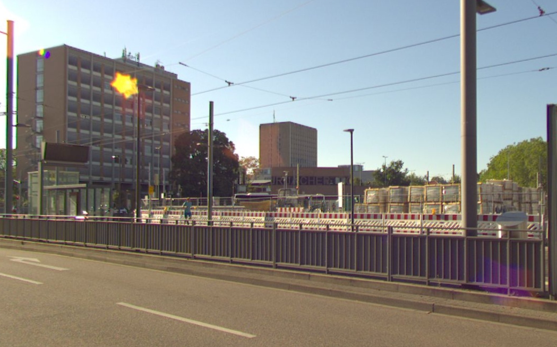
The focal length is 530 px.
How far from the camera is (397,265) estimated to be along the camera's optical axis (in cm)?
887

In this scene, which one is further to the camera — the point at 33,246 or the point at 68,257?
the point at 33,246

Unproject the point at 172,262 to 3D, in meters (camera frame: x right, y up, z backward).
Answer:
(-2.59, -2.15, -13.26)

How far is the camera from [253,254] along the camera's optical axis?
37.4 feet

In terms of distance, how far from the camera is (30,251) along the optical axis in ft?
60.4

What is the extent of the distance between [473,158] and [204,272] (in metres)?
6.35

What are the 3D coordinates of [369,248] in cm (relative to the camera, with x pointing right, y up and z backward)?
(163, -129, -929)

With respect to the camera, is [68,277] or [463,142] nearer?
[463,142]

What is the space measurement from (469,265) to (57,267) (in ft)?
33.3

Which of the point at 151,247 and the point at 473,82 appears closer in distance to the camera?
the point at 473,82

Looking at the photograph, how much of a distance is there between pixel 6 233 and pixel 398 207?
17577 millimetres

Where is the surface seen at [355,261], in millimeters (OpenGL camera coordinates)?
(1407, -1557, -9468)

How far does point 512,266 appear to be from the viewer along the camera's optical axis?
753 cm

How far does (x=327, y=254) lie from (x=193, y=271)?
3.47m

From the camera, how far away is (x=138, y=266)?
44.3 ft

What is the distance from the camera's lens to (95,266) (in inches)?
548

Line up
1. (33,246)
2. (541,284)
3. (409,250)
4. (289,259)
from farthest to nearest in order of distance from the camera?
(33,246), (289,259), (409,250), (541,284)

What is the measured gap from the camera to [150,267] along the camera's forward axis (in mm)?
13090

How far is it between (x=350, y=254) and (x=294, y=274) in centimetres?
131

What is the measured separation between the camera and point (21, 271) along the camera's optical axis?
41.4 ft

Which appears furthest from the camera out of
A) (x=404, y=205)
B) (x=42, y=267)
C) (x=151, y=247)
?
(x=404, y=205)

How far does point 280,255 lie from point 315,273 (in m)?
0.99

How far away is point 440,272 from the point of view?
8.32m
